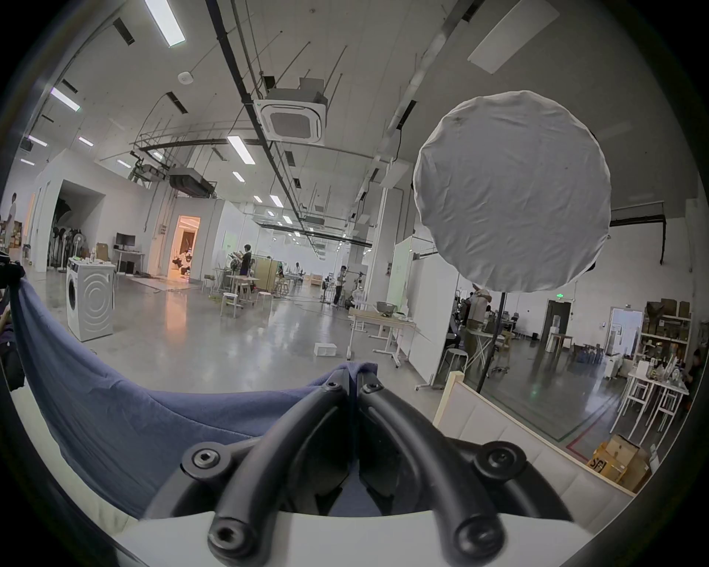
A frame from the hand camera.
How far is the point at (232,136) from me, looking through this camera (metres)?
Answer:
2.84 m
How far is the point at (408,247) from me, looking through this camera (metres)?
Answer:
3.75 m
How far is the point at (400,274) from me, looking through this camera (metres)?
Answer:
3.95 m
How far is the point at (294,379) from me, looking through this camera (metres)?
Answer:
2.14 m
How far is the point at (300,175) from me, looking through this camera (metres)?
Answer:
6.76 m
